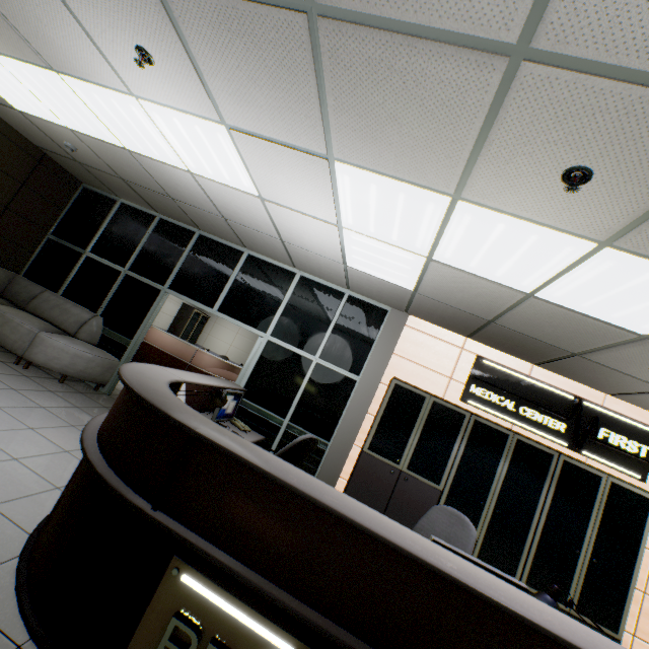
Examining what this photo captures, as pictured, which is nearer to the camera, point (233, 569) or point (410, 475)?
point (233, 569)

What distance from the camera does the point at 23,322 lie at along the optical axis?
502 centimetres

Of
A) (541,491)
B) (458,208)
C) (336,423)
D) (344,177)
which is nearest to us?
(458,208)

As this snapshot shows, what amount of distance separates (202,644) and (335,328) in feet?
13.8

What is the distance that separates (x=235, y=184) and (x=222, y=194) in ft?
1.66

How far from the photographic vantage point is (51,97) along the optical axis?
12.3 feet

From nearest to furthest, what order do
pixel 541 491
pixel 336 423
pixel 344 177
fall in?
pixel 344 177, pixel 541 491, pixel 336 423

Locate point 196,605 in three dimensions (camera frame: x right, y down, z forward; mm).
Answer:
(-584, 1282, 1479)

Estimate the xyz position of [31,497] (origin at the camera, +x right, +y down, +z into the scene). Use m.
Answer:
(-2.20, 1.30, 2.44)

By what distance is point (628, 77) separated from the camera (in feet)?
4.31

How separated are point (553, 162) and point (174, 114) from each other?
3031mm

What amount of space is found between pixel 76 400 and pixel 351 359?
4051 millimetres

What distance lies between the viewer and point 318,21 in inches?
64.4

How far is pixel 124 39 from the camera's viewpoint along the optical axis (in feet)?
7.72

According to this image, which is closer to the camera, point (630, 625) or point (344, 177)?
point (344, 177)

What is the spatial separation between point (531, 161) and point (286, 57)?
5.04 ft

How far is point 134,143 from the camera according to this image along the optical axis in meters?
3.88

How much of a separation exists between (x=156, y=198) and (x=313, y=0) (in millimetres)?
4787

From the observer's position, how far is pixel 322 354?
5.26m

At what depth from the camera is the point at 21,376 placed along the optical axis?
4543mm

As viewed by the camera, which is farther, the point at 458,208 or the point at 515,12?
the point at 458,208

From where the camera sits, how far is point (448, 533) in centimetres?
275

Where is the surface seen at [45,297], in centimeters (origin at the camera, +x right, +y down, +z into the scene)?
(-506, -49, 588)
